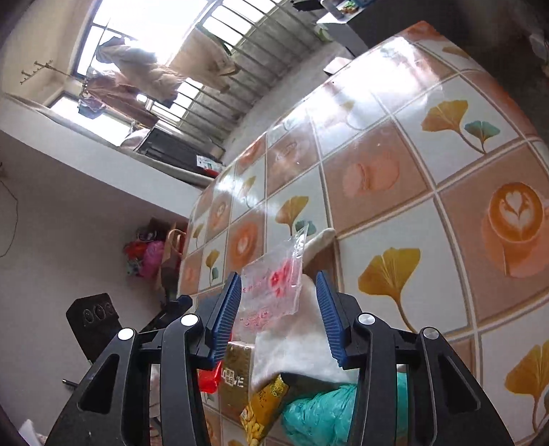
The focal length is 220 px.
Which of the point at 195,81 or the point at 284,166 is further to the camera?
the point at 195,81

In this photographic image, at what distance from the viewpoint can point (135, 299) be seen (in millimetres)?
1427

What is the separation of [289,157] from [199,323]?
0.793ft

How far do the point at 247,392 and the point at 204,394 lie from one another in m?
0.15

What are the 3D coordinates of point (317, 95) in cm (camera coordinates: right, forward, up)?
(6.3, 28.3, 18.9)

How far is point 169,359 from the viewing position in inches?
2.19

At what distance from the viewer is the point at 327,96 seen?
262mm

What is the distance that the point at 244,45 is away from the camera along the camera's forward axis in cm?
157.5

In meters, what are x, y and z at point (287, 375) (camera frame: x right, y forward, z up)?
(0.008, 0.118, -0.099)

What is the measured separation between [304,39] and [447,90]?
7.047 feet

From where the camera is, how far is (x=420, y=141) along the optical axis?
0.14 meters

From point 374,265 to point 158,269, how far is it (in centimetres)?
149.4

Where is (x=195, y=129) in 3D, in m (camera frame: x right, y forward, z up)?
(-0.955, 2.369, 1.124)

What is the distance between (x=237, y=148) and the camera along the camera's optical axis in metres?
2.00

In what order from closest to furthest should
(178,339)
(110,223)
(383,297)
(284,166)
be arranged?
(178,339), (383,297), (284,166), (110,223)

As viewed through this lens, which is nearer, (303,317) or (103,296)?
(303,317)

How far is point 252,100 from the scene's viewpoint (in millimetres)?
2115

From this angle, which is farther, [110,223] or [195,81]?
[195,81]

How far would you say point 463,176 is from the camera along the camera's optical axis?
0.340ft

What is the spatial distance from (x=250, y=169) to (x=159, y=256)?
1244mm

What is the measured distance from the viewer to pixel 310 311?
0.14 meters

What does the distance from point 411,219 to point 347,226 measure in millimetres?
54

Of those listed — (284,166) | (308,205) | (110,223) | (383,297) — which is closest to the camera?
(383,297)
